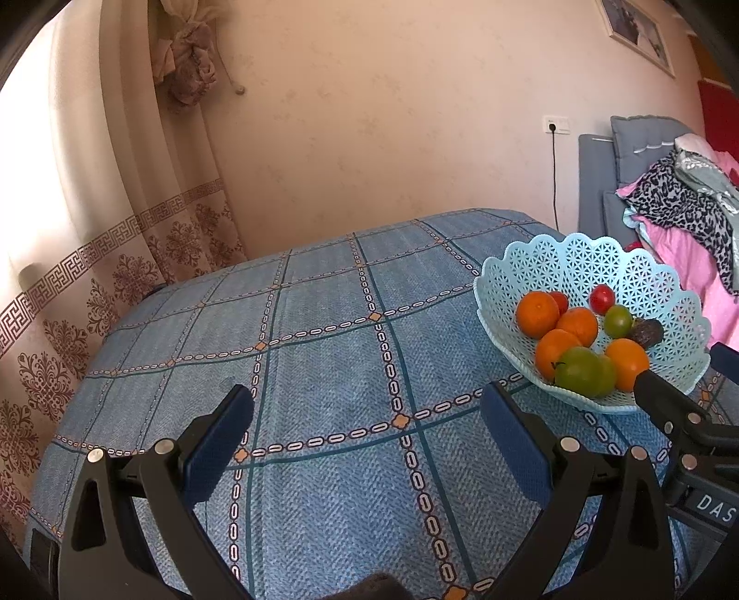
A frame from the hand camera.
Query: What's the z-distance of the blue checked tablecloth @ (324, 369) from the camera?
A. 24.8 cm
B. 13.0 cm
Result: A. 24.8 cm
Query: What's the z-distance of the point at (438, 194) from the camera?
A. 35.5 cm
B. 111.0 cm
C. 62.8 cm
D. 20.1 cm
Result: B. 111.0 cm
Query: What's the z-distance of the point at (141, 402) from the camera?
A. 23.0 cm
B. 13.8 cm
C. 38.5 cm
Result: A. 23.0 cm
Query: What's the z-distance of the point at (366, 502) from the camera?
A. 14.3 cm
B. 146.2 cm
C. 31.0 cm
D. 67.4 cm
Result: A. 14.3 cm
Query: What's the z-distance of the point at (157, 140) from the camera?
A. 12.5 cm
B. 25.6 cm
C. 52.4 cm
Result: C. 52.4 cm
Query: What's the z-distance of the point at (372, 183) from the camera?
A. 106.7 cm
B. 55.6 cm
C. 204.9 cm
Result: A. 106.7 cm
